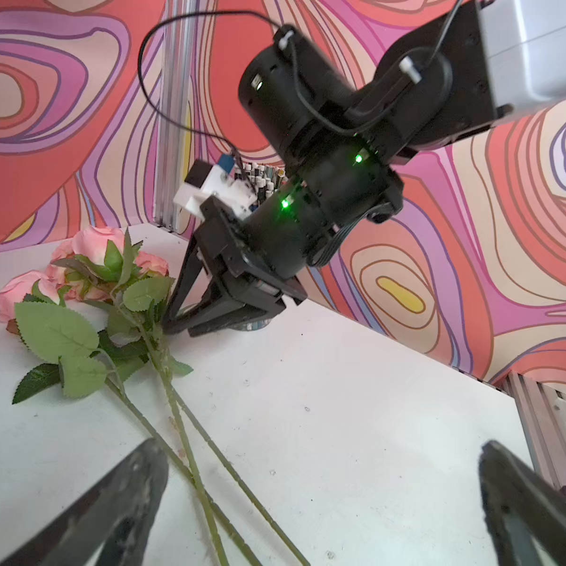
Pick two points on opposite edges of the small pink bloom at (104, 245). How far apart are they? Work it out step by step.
Physical size ≈ 5.8 cm
Endpoints: (71, 243), (123, 247)
Apparent size = √((123 − 71)² + (247 − 243)²) = 52 px
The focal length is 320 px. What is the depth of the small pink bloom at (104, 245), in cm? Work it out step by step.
Depth = focal length × physical size ÷ apparent size = 320 × 5.8 ÷ 52 = 35.7 cm
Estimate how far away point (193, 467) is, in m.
0.25
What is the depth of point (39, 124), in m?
0.45
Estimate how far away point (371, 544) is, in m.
0.24
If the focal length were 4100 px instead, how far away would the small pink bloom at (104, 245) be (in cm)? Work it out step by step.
Depth = focal length × physical size ÷ apparent size = 4100 × 5.8 ÷ 52 = 457.3 cm
